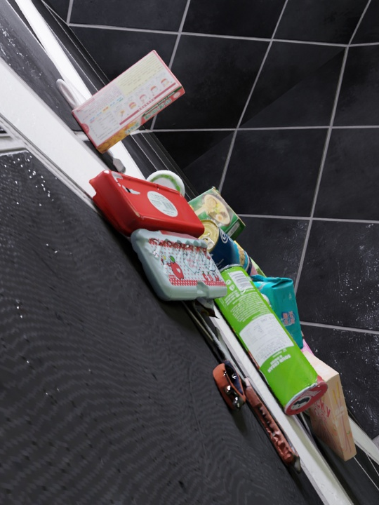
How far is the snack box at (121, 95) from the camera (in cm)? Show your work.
Edge pixels: (85, 134), (170, 70)
Actual size parallel to the image plane ~ 15.9 cm
Size in pixels = sqrt((170 - 85)**2 + (134 - 70)**2) = 106 px
Focal length ~ 640 px
Distance = focal length * actual size / size in pixels = 640 * 15.9 / 106 = 96.0 cm
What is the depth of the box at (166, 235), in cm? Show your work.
Edge pixels: (109, 170), (196, 299)
Actual size parallel to the image plane ~ 17.7 cm
Size in pixels = sqrt((196 - 109)**2 + (299 - 170)**2) = 156 px
Distance = focal length * actual size / size in pixels = 640 * 17.7 / 156 = 72.6 cm
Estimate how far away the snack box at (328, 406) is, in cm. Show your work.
Edge pixels: (314, 355), (337, 455)
Actual size parallel to the image plane ~ 15.7 cm
Size in pixels = sqrt((337 - 314)**2 + (455 - 355)**2) = 103 px
Distance = focal length * actual size / size in pixels = 640 * 15.7 / 103 = 97.6 cm
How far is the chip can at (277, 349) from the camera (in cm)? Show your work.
Edge pixels: (220, 272), (313, 404)
Actual size parallel to the image plane ~ 24.0 cm
Size in pixels = sqrt((313 - 220)**2 + (404 - 272)**2) = 161 px
Distance = focal length * actual size / size in pixels = 640 * 24.0 / 161 = 95.4 cm
